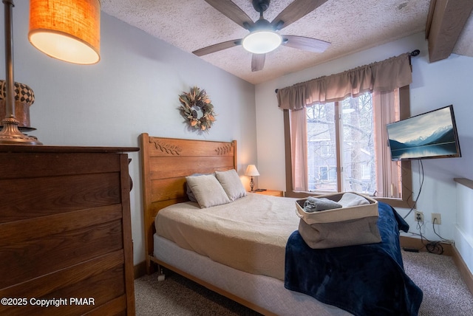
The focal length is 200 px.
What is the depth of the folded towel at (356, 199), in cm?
144.0
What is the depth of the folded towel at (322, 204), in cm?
122.1
